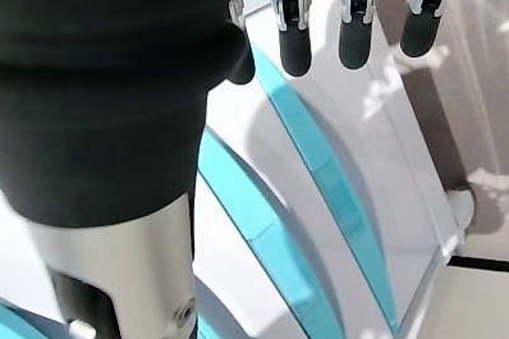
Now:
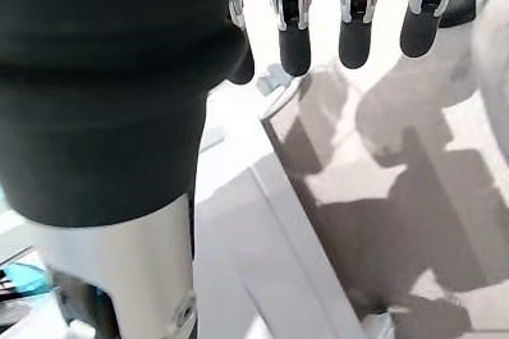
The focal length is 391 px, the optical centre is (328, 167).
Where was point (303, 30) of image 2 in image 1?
on the gripper
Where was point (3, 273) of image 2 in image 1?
hidden
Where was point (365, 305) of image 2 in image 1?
[446, 182]
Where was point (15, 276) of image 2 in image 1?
hidden
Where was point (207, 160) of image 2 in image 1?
out of view
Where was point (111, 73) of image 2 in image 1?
on the gripper
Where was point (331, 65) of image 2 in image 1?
out of view
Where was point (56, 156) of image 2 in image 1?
on the gripper
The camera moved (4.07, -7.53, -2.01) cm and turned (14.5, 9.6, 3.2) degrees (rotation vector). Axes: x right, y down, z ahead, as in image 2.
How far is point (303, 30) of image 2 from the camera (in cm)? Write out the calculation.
In image 1: it moves with the camera, so can't triangulate
Depth by eye: about 14.8 cm
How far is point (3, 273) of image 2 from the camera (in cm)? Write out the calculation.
In image 1: hidden, so can't triangulate
Depth by eye: about 34.3 cm
